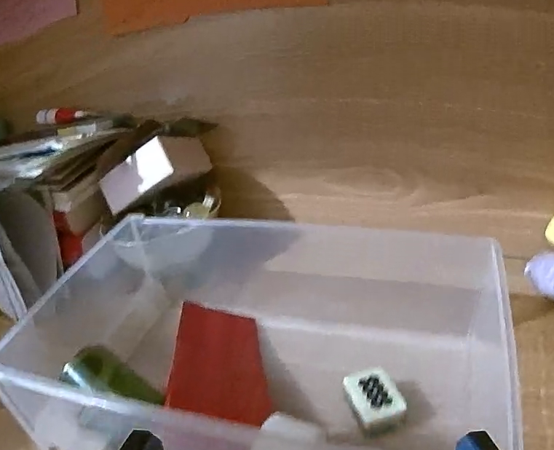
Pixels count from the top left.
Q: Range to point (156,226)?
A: About 12.6 inches.
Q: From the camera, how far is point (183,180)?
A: About 15.0 inches.
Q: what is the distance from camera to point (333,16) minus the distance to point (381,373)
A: About 3.4 inches.
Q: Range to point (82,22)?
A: About 15.2 inches.
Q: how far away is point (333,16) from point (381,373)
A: About 10.3 inches.
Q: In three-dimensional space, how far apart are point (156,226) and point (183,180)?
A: About 2.8 inches.
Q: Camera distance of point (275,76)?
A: About 14.2 inches.
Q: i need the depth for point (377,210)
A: About 15.1 inches.
